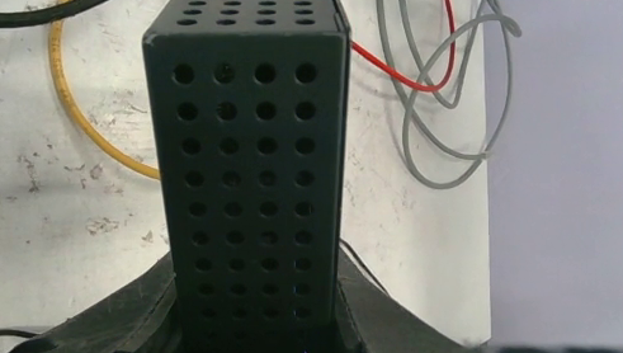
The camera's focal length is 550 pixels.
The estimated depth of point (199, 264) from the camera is 9 cm.
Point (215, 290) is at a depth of 9 cm.
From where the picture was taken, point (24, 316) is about 29 cm away.
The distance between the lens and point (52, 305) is 30 cm.
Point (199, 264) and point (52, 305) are 26 cm apart.
